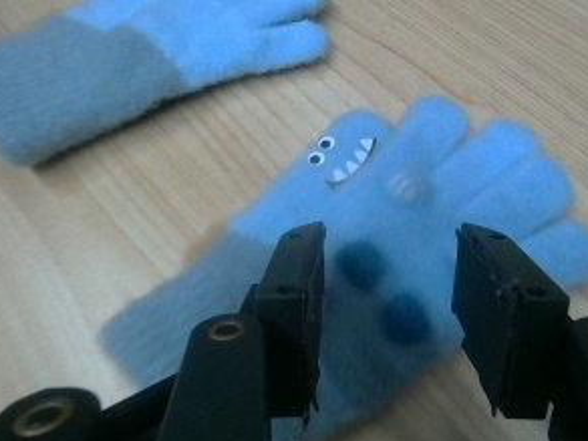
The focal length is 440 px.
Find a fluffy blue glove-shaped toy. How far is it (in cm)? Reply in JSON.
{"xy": [391, 184], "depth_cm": 12.0}
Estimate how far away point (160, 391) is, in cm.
6.2
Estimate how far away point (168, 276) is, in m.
0.131
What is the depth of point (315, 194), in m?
0.122
